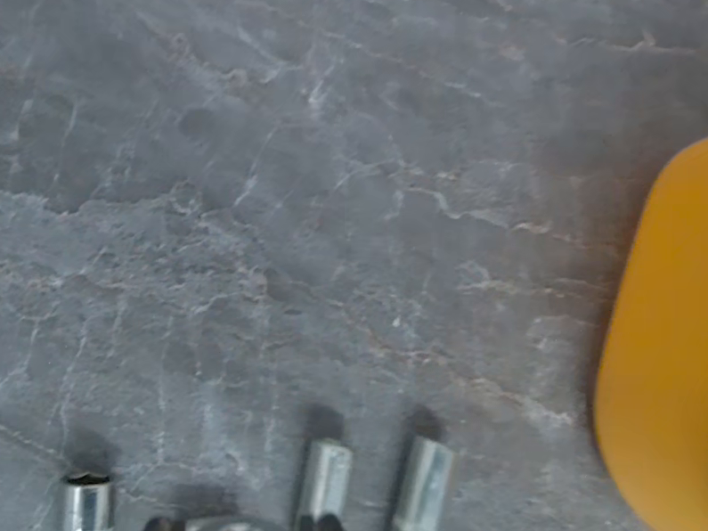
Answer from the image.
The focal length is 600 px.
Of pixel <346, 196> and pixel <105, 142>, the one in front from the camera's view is pixel <105, 142>.
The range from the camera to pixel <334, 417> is 210 mm.
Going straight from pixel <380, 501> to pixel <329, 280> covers 70 mm.
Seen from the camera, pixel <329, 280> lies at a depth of 212 mm.
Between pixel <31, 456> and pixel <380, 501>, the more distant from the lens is pixel <380, 501>.
